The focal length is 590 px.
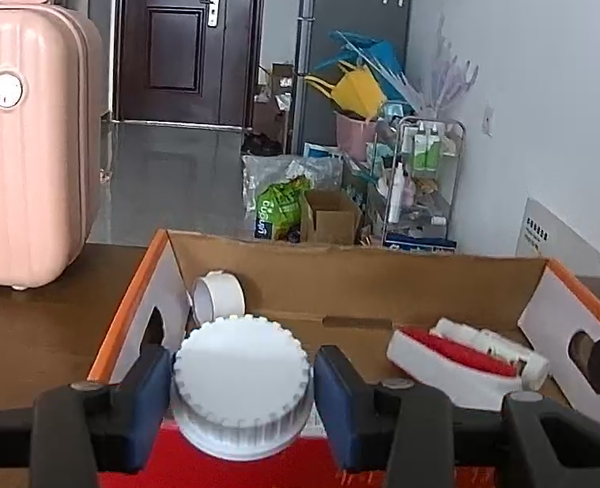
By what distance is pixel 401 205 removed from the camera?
81.76 inches

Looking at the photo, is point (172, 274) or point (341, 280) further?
point (341, 280)

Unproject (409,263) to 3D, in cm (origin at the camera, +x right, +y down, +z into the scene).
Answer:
(8.8, 1.6, 47.0)

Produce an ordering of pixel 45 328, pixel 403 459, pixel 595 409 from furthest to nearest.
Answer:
pixel 45 328, pixel 595 409, pixel 403 459

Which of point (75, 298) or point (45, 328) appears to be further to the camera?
point (75, 298)

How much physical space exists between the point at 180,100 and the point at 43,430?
4772 mm

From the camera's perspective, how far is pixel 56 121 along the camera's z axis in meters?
0.41

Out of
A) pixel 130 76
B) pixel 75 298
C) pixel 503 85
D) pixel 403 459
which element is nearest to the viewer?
pixel 403 459

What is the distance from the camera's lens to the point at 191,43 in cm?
444.4

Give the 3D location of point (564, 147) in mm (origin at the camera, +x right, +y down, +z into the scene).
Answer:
(657, -229, 1344)

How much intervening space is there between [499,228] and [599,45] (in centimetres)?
67.3

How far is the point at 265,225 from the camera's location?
2588 mm

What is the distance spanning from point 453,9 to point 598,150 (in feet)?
4.05

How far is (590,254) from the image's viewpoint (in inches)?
47.02

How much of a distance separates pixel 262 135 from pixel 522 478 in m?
4.24

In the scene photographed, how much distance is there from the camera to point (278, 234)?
8.410 feet

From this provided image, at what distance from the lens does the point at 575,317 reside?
0.42 metres

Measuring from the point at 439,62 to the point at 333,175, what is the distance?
71.3 centimetres

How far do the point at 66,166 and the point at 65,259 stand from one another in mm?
78

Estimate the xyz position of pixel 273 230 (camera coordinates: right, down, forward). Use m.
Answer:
(-0.113, -0.058, 2.568)

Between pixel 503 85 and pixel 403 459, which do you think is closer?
pixel 403 459

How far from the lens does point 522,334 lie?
0.49 metres

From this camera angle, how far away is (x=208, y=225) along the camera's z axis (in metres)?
2.81
